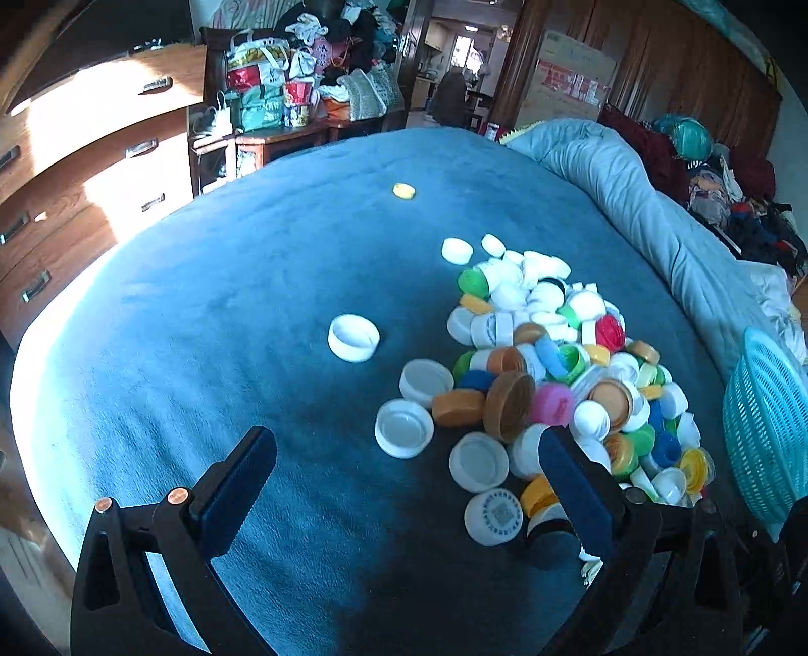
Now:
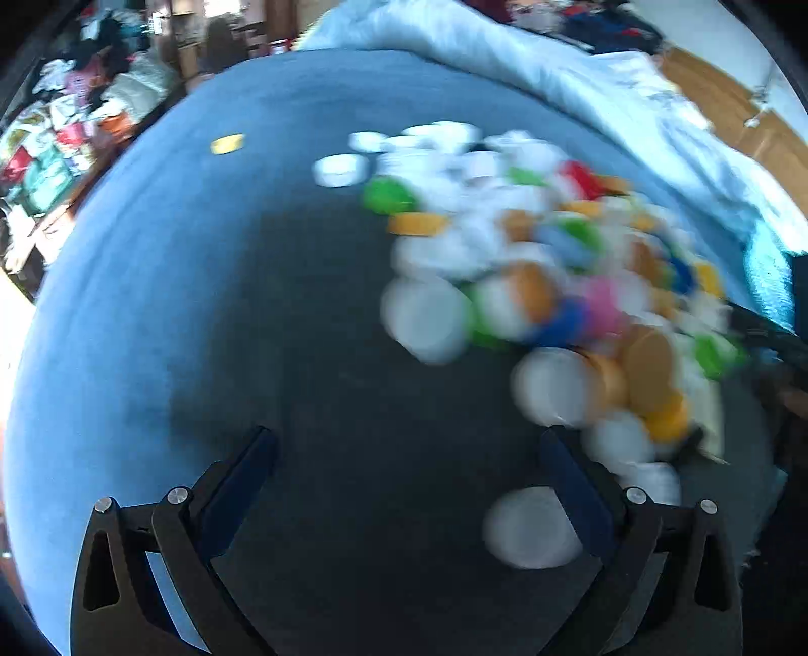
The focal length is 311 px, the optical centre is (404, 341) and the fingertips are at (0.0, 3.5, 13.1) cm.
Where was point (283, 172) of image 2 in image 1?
[427, 232]
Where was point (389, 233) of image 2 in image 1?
[458, 302]
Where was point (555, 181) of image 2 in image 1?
[588, 326]
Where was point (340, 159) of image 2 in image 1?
[463, 245]
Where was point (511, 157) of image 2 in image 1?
[568, 296]
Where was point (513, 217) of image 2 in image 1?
[536, 329]
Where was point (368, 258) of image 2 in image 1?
[437, 313]
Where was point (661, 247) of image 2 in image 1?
[651, 412]
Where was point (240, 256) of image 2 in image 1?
[366, 272]
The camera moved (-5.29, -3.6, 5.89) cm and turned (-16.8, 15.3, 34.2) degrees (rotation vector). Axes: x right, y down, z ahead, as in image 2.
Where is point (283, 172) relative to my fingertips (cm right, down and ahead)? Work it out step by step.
In image 1: (427, 232)
Lens distortion: too large to triangulate
Depth by eye ≈ 20.0 cm
Right of the camera ≈ -9.4 cm
Down from the camera ≈ -13.0 cm
Offset = (right, down, depth) - fingertips = (-9.4, -13.0, 20.0) - (0.0, 3.5, 13.1) = (-9.4, -16.5, 6.9) cm
Between the fingers? no
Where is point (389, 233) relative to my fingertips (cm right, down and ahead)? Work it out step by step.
In image 1: (458, 302)
Lens distortion: small
Corrected for the turn = (458, 302) rotated by (16.8, -15.3, -34.2) degrees = (317, 207)
Parallax in x = 317 - 389 = -72 px
Pixels from centre = 317 - 404 = -87 px
Depth = (focal length × move right - pixels from centre × move ahead) / parallax = (311 × (-5.29) - (-87) × 5.89) / (-72) = (-1645.19 - (-512.43)) / (-72) = -1132.76 / (-72) = 15.7 cm
Right of the camera ≈ -0.8 cm
Down from the camera ≈ -5.8 cm
Offset = (right, down, depth) - fingertips = (-0.8, -5.8, 15.7) - (0.0, 3.5, 13.1) = (-0.8, -9.3, 2.6) cm
Between the fingers? no
